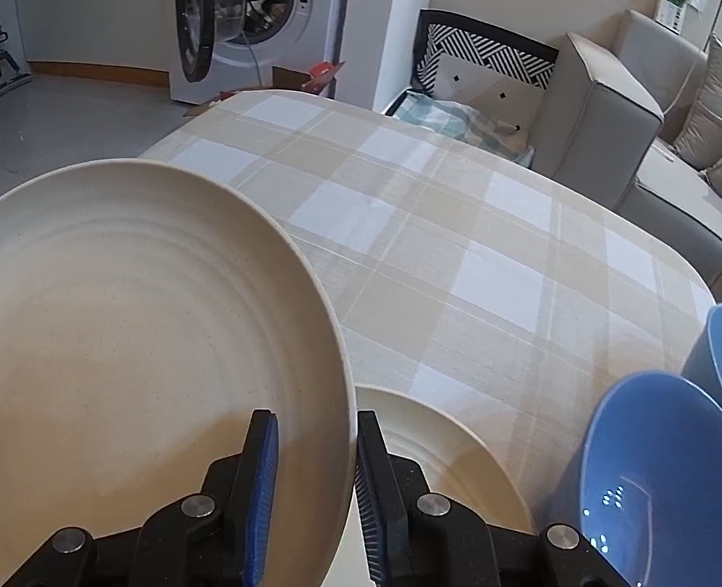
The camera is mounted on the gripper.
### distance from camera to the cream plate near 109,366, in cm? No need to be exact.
13 centimeters.

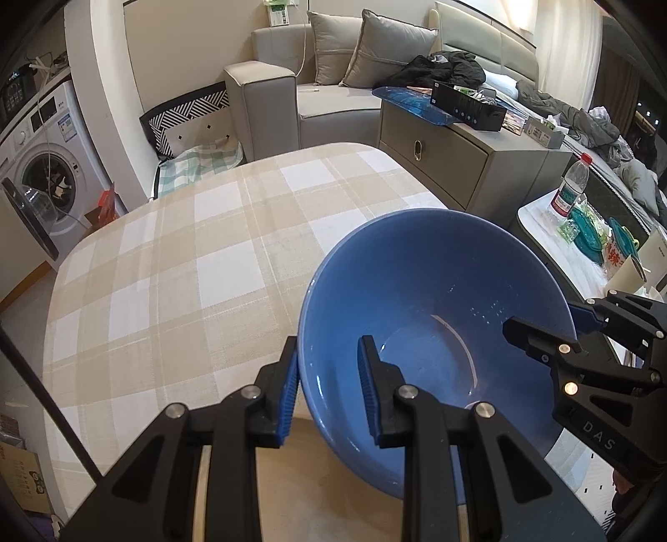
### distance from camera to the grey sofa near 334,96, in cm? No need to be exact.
93 centimeters.

